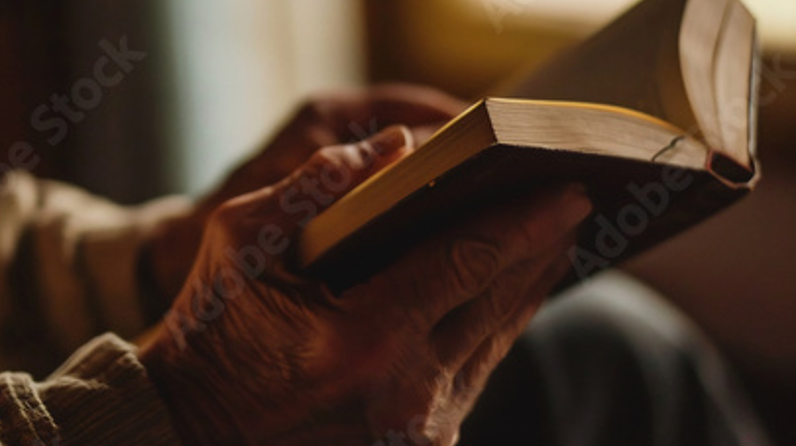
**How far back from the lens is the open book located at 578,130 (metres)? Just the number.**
0.530

